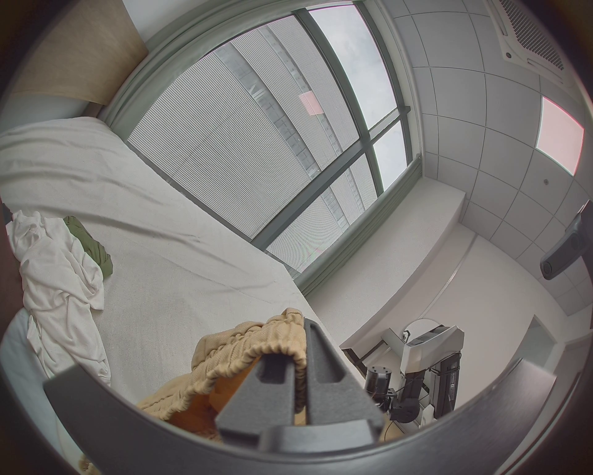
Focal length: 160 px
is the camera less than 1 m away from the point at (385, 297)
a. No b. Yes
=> a
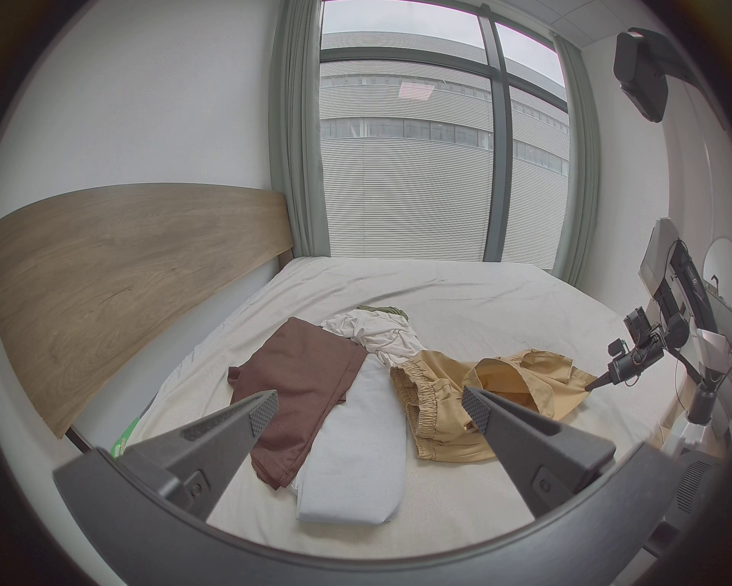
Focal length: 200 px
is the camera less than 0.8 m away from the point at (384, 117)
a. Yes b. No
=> b
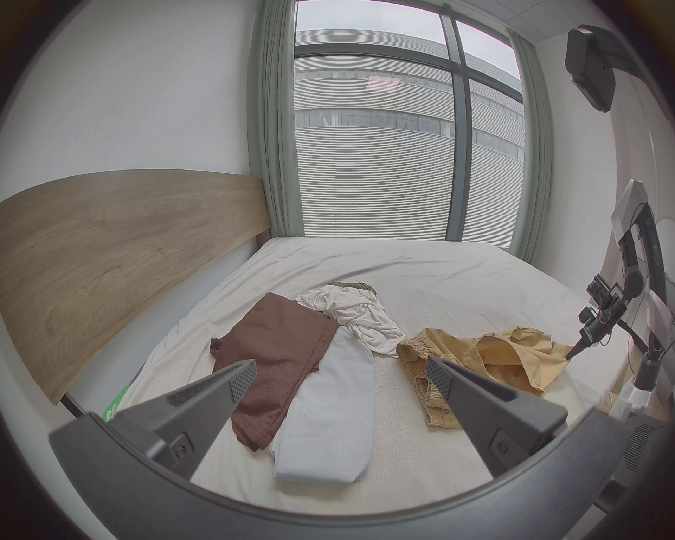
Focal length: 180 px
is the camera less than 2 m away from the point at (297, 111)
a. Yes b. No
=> a
